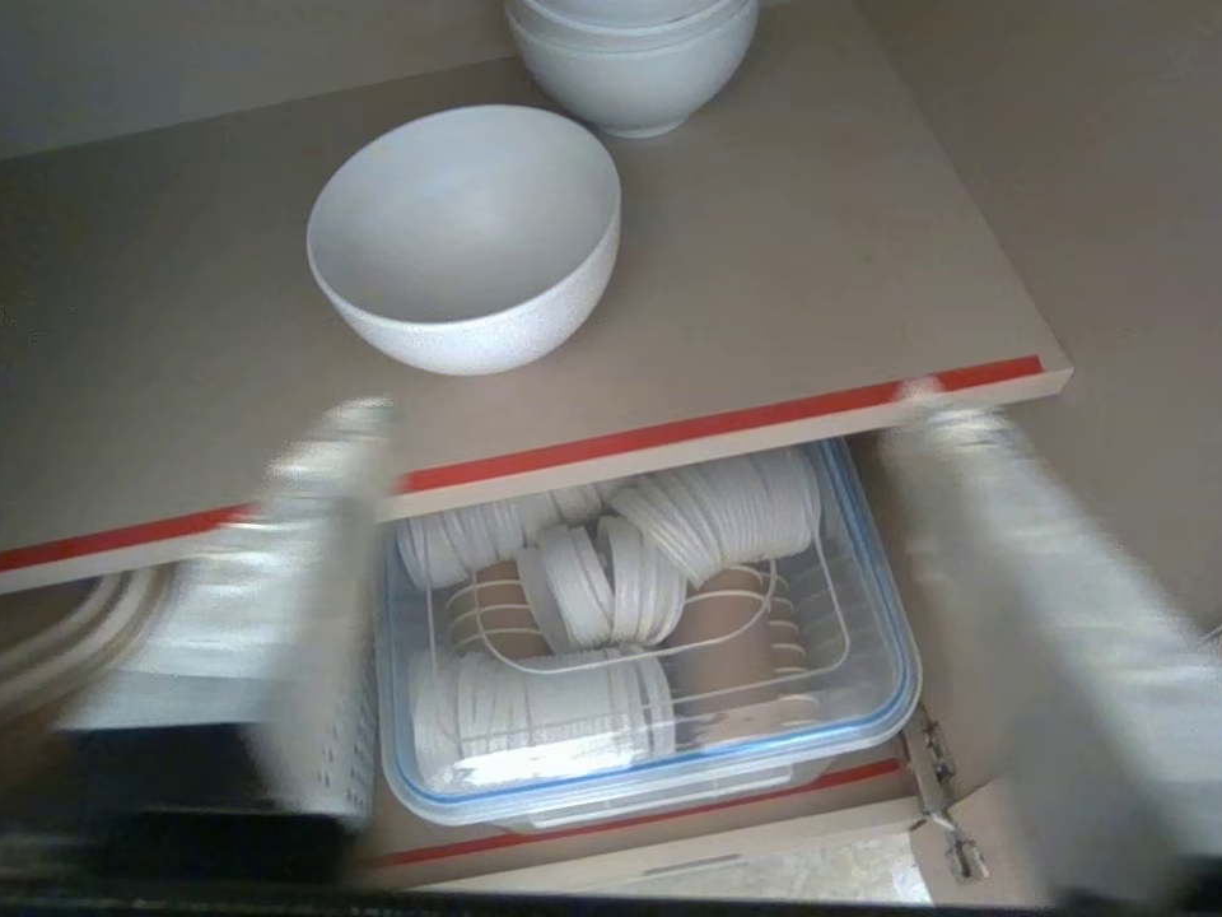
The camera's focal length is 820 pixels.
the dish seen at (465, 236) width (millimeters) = 118
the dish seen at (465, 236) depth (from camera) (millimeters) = 345
